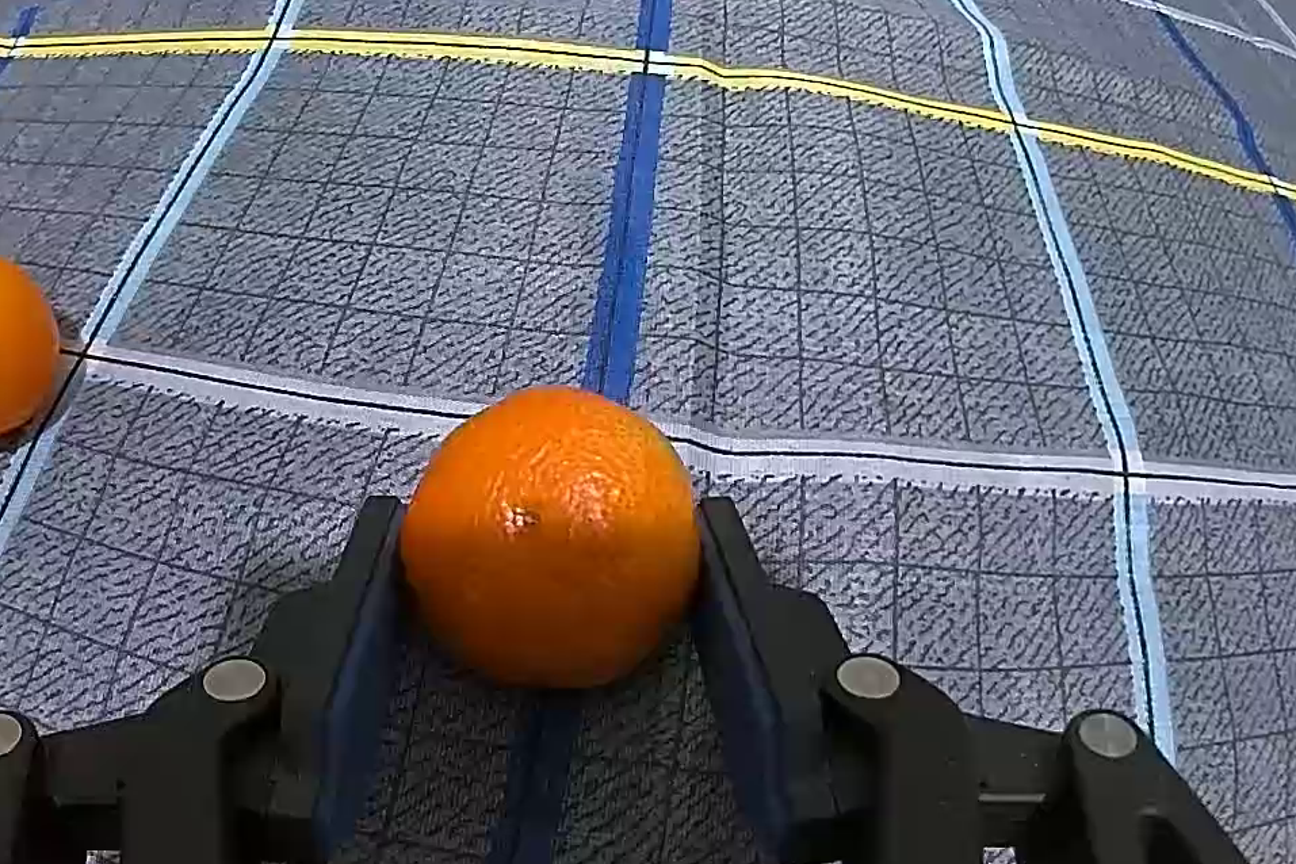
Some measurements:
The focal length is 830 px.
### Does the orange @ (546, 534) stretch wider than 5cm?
no

